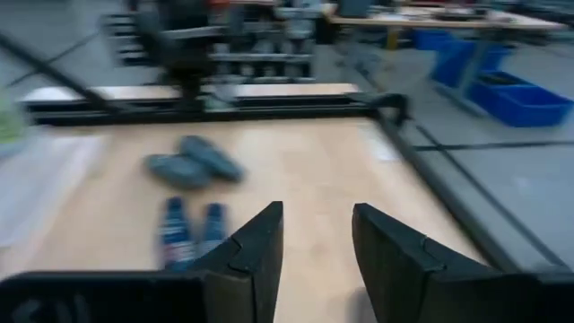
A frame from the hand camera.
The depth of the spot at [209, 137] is 19.7 inches.
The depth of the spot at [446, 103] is 107.0 inches.
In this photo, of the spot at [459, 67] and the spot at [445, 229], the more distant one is the spot at [459, 67].
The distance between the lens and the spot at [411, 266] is 2.4 inches.
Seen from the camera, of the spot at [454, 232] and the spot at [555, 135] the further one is the spot at [555, 135].
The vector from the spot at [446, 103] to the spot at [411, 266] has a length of 121.5 inches.
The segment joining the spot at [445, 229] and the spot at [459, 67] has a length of 114.8 inches.
